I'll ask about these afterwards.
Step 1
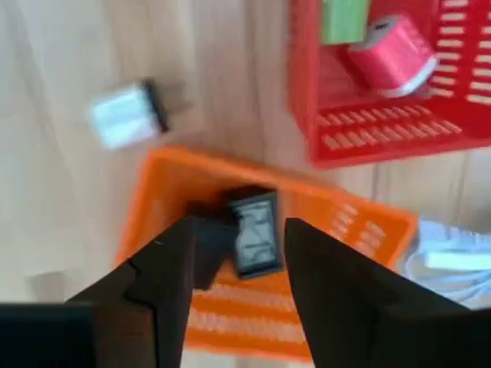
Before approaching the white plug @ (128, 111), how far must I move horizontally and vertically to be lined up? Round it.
Move the gripper 5 centimeters left and 2 centimeters up.
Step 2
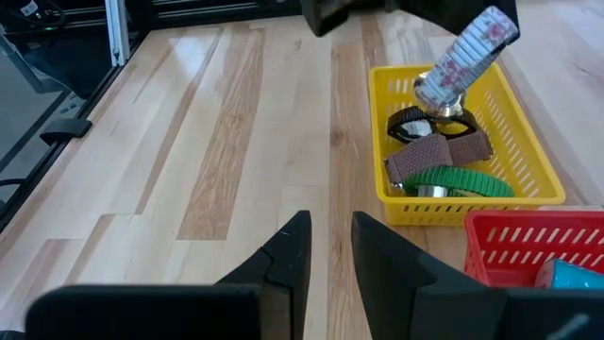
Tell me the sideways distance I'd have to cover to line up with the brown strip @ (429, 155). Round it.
8 centimeters right.
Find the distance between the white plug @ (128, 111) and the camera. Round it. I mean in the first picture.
Maybe 18 centimeters.
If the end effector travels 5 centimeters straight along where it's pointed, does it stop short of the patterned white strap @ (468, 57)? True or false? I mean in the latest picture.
true
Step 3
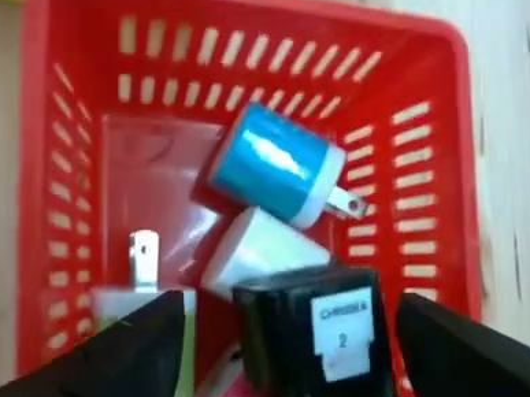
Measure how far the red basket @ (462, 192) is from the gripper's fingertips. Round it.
Approximately 6 centimeters.
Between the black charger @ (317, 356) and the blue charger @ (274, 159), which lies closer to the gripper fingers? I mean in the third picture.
Closer one's the black charger.
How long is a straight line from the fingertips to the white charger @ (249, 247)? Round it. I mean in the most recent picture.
Looks like 3 centimeters.
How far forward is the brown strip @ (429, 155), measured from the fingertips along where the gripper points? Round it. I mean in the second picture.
Looks like 11 centimeters.
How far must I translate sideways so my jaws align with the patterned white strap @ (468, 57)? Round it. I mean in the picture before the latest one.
About 9 centimeters right, I think.
